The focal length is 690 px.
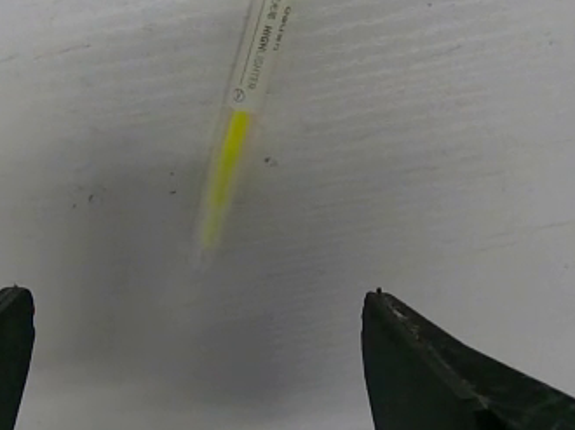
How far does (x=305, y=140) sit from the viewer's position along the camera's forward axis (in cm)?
20.2

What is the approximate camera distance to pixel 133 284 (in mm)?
219

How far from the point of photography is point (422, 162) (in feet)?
0.685

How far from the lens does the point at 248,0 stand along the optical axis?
0.603 feet

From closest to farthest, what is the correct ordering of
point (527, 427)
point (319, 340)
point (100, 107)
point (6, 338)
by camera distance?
point (527, 427) → point (6, 338) → point (100, 107) → point (319, 340)

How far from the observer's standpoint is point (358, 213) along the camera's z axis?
21.4cm

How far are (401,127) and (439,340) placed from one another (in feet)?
0.330

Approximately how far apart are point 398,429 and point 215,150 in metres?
0.107

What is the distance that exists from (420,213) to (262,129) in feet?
0.185

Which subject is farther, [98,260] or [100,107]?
[98,260]

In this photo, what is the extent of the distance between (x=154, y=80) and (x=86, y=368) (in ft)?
0.346

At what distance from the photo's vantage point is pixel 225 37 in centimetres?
18.7

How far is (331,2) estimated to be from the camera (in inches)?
7.33

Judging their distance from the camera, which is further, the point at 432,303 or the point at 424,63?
the point at 432,303

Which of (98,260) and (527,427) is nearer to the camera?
(527,427)

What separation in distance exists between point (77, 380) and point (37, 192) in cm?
7.3

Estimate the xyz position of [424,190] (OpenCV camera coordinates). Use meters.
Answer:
(0.041, -0.007, 0.213)

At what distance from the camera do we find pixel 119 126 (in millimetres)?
195

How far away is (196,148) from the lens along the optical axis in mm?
200

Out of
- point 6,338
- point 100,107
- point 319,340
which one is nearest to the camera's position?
point 6,338

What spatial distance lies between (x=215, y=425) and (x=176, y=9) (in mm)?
147

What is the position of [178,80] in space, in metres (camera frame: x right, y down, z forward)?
(-0.031, -0.038, 0.191)

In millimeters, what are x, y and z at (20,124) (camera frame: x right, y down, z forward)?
(-78, -26, 192)
